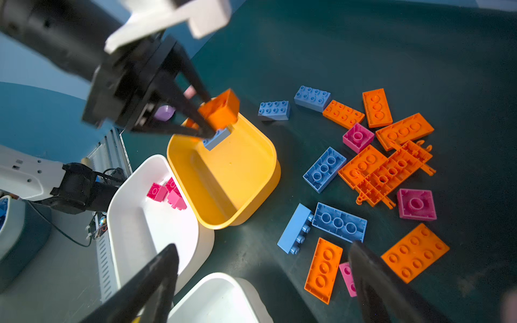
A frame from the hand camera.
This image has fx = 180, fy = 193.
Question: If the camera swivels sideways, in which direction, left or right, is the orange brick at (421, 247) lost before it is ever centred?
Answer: left

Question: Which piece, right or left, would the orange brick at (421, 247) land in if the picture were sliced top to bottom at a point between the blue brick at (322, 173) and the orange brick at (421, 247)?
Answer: right

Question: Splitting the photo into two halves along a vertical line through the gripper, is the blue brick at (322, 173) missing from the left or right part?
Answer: left

